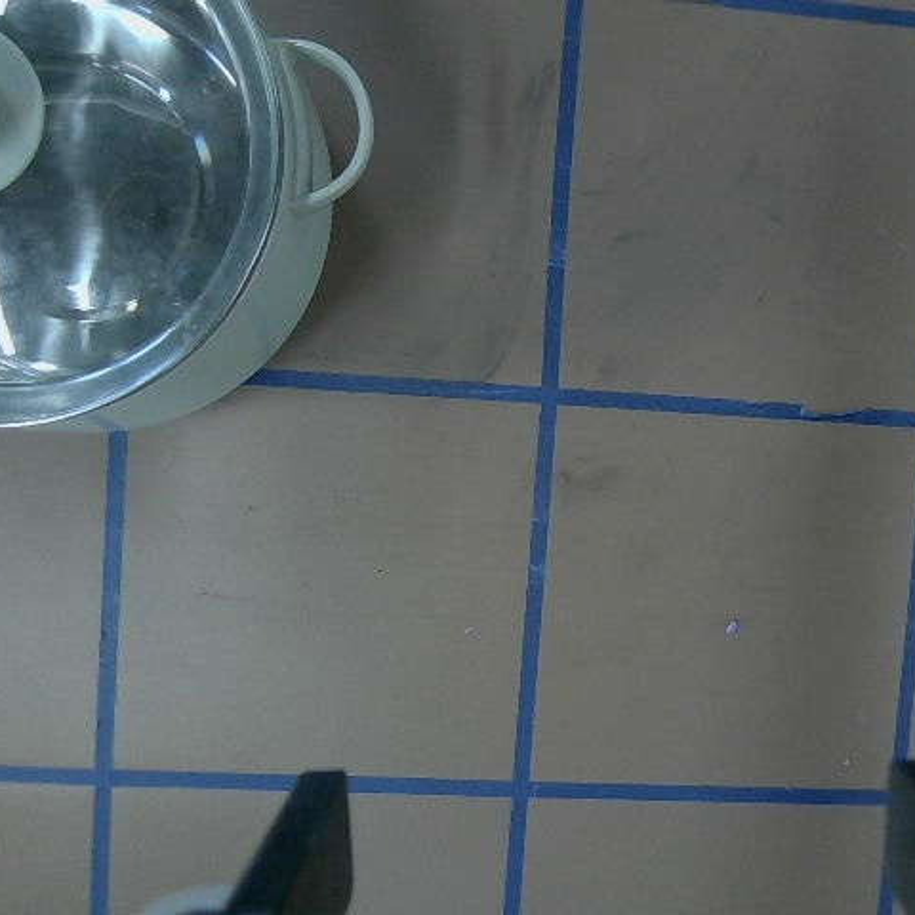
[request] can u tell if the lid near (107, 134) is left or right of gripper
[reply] left
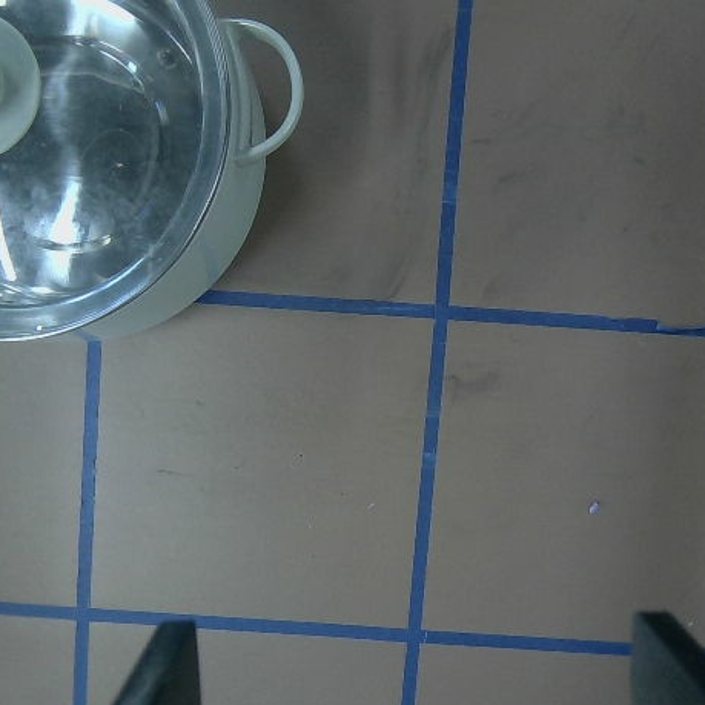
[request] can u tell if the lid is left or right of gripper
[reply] left
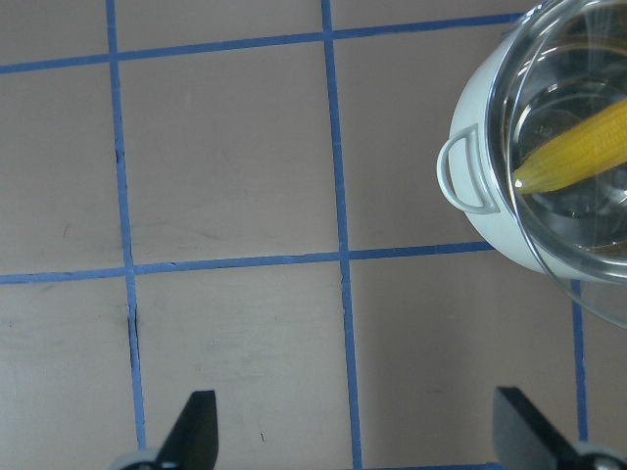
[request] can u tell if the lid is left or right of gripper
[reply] right
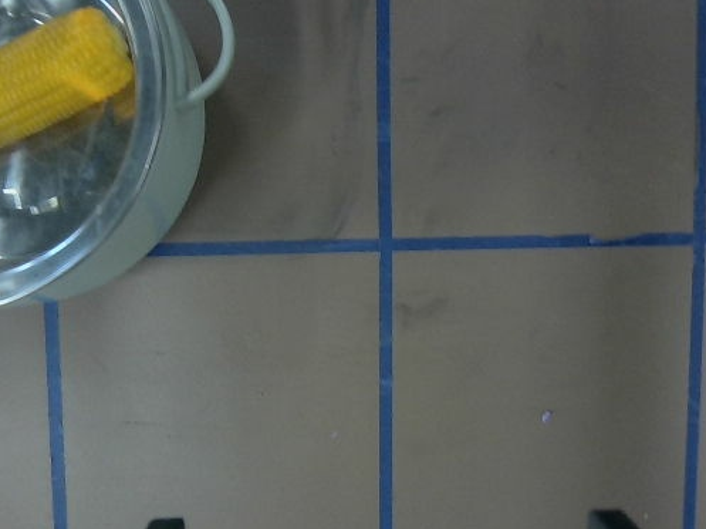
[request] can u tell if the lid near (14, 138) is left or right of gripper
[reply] left
